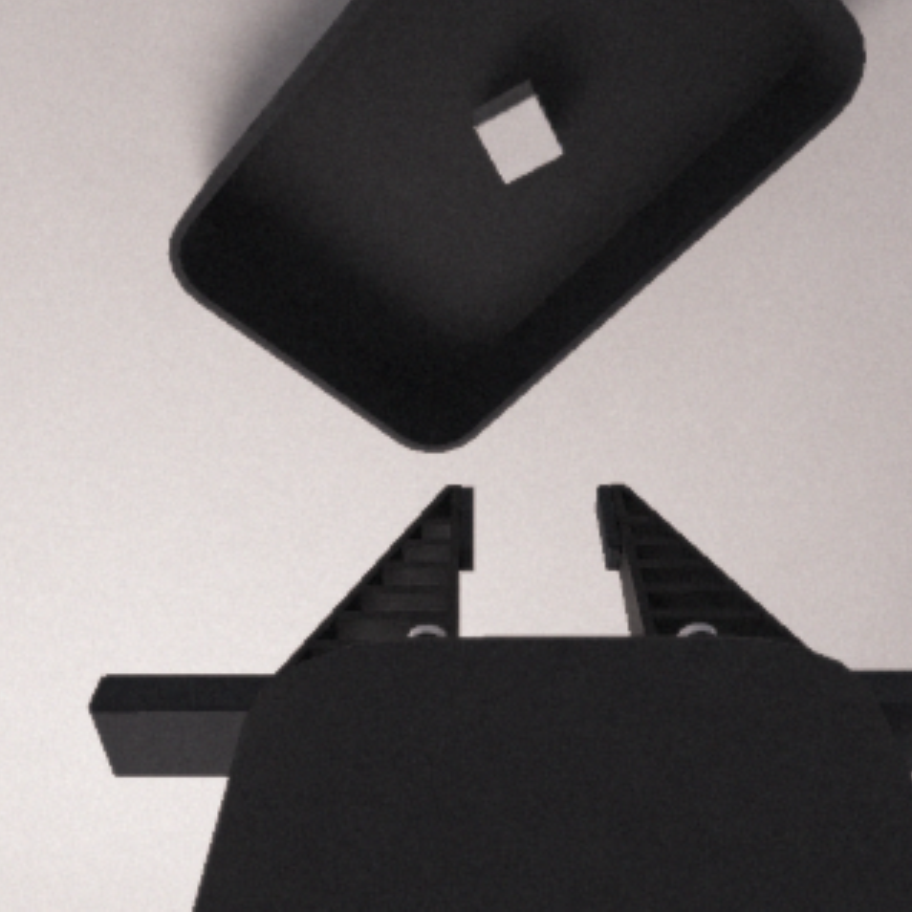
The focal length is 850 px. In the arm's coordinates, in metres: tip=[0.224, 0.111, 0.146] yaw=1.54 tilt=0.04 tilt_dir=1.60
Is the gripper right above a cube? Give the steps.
Cube: pixel (517, 133)
Spot straight below the gripper: (481, 149)
Error right in the picture ≈ 0.013 m
Error up in the picture ≈ 0.013 m
Picture right, in the arm's axes = (cos(yaw), sin(yaw)) = (cos(1.54), sin(1.54)) = (0.031, 1.000)
Picture up, in the arm's axes = (-sin(yaw), cos(yaw)) = (-1.000, 0.031)
Move = error right × picture right + error up × picture up = 0.013 × (0.031, 1.000) + 0.013 × (-1.000, 0.031) = (-0.013, 0.013) m
Goal = tip + move = (0.224, 0.111) + (-0.013, 0.013) = (0.211, 0.124) m
Length of the move = √((-0.013)² + 0.013²) = 0.018 m
Lined up (within 0.02 m)? 0.018 < 0.02, so yes
